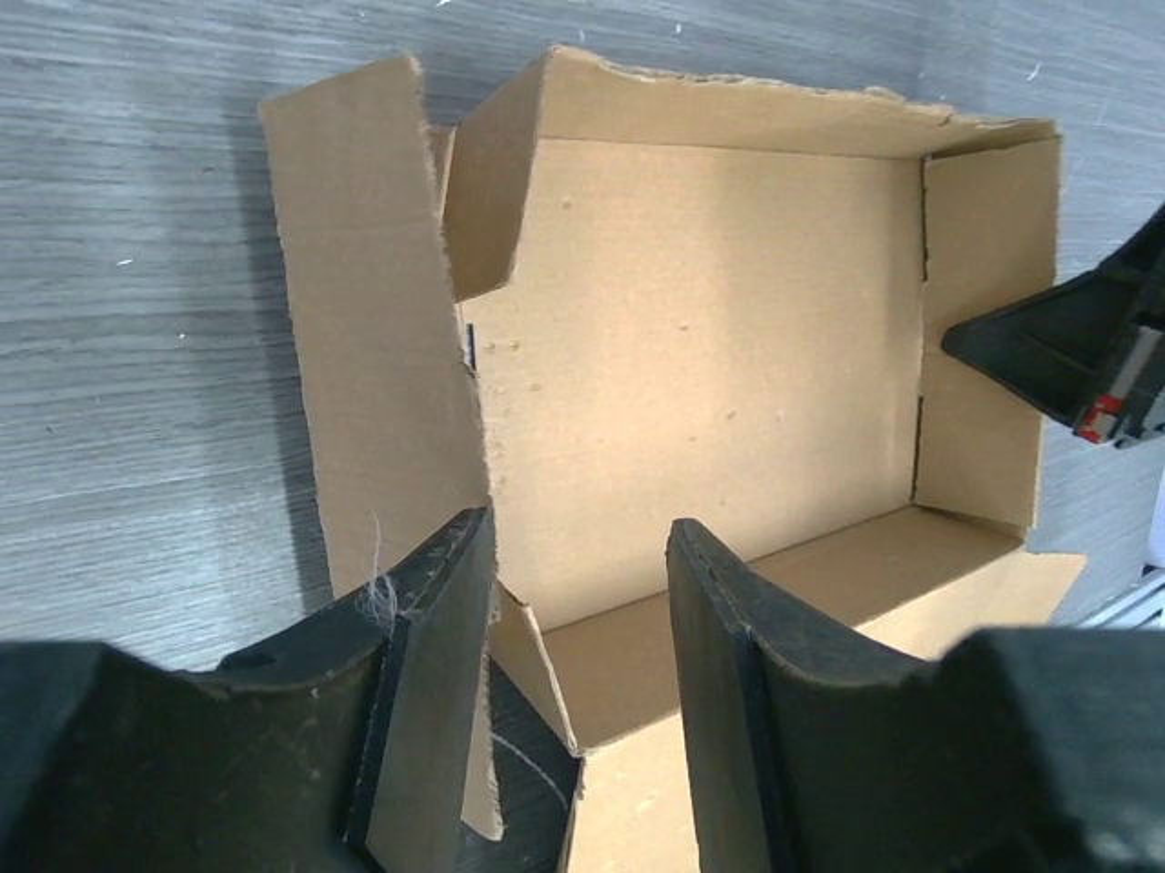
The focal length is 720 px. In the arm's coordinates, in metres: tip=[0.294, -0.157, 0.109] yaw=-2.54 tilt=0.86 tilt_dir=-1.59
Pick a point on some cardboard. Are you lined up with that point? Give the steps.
Cardboard: pixel (701, 282)
Going straight down, the gripper lands at: (402, 436)
Gap right in the picture ≈ 0.125 m
Gap up in the picture ≈ 0.050 m
Picture right, in the arm's axes = (cos(yaw), sin(yaw)) = (cos(-2.54), sin(-2.54)) = (-0.824, -0.566)
Picture up, in the arm's axes = (-sin(yaw), cos(yaw)) = (0.566, -0.824)
Move = gap right × picture right + gap up × picture up = 0.125 × (-0.824, -0.566) + 0.050 × (0.566, -0.824) = (-0.075, -0.112) m
New position = tip + move = (0.294, -0.157) + (-0.075, -0.112) = (0.219, -0.269) m
Distance to move = √((-0.075)² + (-0.112)²) = 0.135 m
Lined up (within 0.02 m)? 0.135 ≥ 0.02, so no
